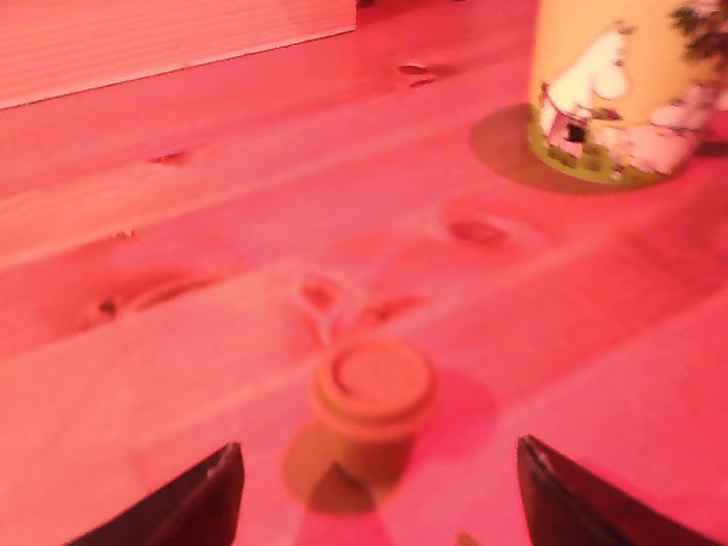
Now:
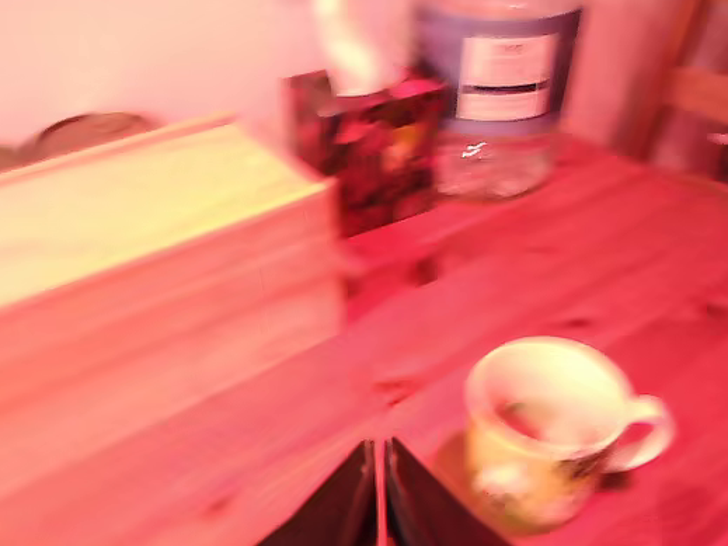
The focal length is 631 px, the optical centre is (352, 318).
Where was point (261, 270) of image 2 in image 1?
out of view
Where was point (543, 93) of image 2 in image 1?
out of view
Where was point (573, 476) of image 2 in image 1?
[693, 49]
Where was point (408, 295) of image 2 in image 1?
[442, 7]
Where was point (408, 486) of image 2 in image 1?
on the gripper
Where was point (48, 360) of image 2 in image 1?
out of view
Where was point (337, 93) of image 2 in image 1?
out of view
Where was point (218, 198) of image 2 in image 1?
out of view
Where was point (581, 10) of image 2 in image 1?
out of view
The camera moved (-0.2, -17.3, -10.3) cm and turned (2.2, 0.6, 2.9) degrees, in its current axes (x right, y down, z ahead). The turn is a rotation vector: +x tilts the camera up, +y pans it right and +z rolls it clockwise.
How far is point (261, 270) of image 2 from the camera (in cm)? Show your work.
Same point in image 1: out of view, so can't triangulate
Estimated depth ≈ 41.2 cm
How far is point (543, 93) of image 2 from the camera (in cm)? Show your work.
Same point in image 1: out of view, so can't triangulate
Estimated depth ≈ 58.5 cm
